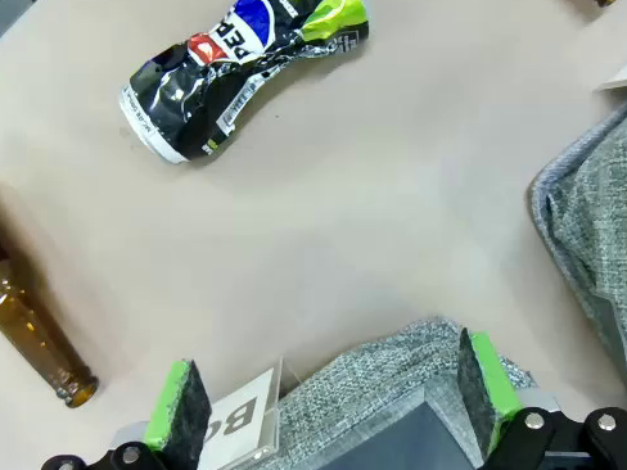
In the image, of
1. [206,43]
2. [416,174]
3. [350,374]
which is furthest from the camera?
[416,174]

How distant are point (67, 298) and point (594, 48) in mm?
362

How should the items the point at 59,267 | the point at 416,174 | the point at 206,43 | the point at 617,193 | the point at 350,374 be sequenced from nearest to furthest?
the point at 617,193
the point at 350,374
the point at 206,43
the point at 416,174
the point at 59,267

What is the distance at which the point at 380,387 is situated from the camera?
0.545 ft

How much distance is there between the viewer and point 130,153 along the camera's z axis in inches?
10.57

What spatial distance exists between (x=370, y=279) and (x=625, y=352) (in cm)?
13.1

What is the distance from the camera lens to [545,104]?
0.234m

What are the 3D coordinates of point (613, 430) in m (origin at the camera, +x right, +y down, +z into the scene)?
(0.067, 0.044, 0.082)

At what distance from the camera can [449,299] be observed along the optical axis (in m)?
0.232

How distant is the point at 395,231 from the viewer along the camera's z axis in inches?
9.45

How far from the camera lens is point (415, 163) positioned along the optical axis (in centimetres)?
24.2

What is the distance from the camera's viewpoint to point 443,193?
0.238 meters

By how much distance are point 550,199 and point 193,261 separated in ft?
0.643

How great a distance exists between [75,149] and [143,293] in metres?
0.108

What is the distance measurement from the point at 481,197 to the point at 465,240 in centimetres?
2.5

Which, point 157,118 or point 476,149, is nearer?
point 157,118

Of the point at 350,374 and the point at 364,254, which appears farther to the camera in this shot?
the point at 364,254

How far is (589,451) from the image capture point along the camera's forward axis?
83 millimetres

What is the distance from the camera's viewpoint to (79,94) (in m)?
0.281

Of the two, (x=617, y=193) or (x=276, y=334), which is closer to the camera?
(x=617, y=193)

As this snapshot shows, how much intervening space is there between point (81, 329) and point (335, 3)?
0.779 feet

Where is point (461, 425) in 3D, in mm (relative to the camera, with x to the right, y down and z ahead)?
(76, 97, 217)

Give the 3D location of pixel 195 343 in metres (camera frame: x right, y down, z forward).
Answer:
(-0.066, 0.061, 0.250)
